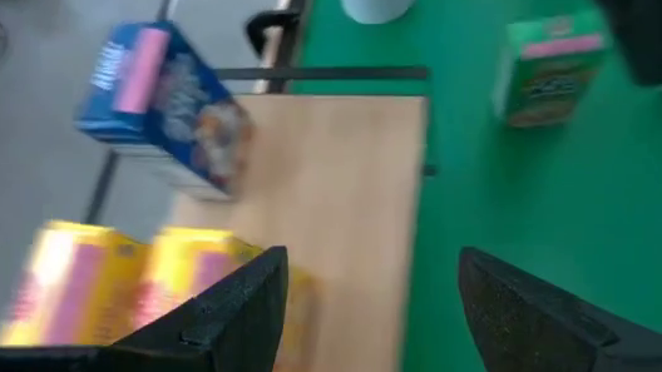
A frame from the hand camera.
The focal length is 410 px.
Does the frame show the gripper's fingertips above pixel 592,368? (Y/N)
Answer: Y
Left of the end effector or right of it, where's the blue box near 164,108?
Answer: left
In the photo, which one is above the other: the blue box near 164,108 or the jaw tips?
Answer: the blue box near 164,108
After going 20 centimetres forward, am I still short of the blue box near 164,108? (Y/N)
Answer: N
